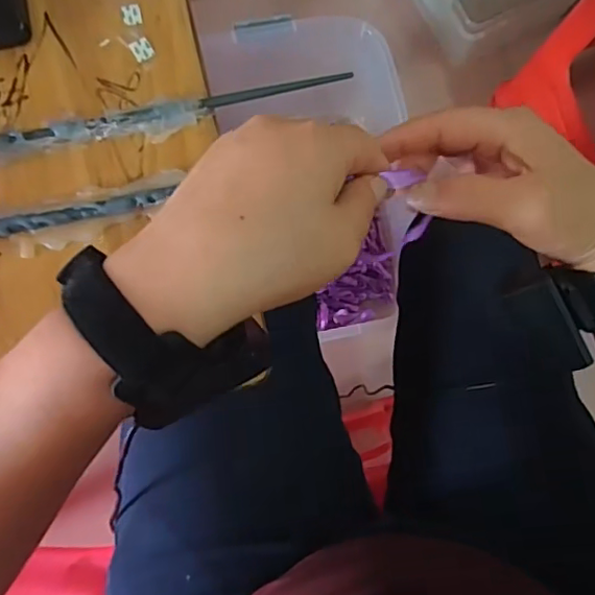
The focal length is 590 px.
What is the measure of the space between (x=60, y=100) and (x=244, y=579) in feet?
1.101

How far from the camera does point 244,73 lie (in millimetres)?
899

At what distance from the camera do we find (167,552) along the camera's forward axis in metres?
0.432

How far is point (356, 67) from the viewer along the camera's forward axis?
90.2 cm

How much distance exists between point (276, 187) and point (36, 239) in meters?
0.173

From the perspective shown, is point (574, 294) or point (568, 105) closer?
point (574, 294)

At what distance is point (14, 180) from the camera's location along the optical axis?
35.5 centimetres

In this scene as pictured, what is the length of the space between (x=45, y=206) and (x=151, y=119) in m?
0.076

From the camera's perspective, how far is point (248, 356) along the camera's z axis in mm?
291

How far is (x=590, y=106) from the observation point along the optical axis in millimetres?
1085

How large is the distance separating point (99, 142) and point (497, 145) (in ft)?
0.723

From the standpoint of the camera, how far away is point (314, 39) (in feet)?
2.927

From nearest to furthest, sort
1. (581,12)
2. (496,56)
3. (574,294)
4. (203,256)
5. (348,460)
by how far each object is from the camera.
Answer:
1. (203,256)
2. (574,294)
3. (348,460)
4. (581,12)
5. (496,56)

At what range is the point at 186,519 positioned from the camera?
43.5cm

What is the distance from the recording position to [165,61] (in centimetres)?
36.3

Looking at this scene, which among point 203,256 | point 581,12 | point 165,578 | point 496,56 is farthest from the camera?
point 496,56

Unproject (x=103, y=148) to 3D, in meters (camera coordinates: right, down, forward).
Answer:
(-0.109, -0.084, 0.354)

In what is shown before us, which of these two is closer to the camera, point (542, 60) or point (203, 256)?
point (203, 256)

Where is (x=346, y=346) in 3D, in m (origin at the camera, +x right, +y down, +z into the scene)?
(0.090, 0.089, 1.067)

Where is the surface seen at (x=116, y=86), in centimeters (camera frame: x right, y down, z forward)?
(-10.3, -12.2, 36.2)

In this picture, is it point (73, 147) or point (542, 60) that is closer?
point (73, 147)

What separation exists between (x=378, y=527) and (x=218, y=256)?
307 millimetres

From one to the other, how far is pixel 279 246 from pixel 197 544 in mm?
281
